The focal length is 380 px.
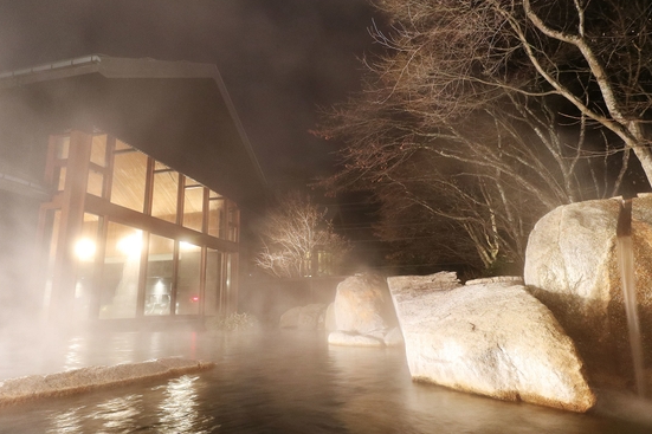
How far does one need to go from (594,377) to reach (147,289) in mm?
11817

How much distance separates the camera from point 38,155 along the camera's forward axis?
32.2 feet

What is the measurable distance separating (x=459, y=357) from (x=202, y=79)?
46.3 ft

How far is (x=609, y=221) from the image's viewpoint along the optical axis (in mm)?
4608

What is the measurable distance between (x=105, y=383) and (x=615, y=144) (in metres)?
11.9

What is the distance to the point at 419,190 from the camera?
1452cm

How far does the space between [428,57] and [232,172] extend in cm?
1172

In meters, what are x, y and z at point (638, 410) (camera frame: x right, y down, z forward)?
(2.95, 1.84, 3.55)

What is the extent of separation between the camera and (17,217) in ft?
29.7

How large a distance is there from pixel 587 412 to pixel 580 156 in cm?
600

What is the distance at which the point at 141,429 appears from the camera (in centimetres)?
304

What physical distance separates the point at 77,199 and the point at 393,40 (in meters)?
8.34

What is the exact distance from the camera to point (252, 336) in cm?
1128

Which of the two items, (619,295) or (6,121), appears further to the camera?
(6,121)

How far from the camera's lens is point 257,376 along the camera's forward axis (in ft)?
17.4

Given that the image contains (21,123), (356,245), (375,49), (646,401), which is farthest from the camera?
(356,245)

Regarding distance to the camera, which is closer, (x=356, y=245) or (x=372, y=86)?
(x=372, y=86)

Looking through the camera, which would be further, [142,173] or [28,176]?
[142,173]

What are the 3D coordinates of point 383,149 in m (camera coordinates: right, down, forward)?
(1.55, -1.80, 10.29)

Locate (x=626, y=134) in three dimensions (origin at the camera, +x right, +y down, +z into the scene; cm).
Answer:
(448, -123, 573)

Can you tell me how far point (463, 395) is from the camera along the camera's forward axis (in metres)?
4.11

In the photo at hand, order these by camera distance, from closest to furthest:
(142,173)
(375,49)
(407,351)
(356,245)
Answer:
(407,351)
(375,49)
(142,173)
(356,245)

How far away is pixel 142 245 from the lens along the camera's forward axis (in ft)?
38.3
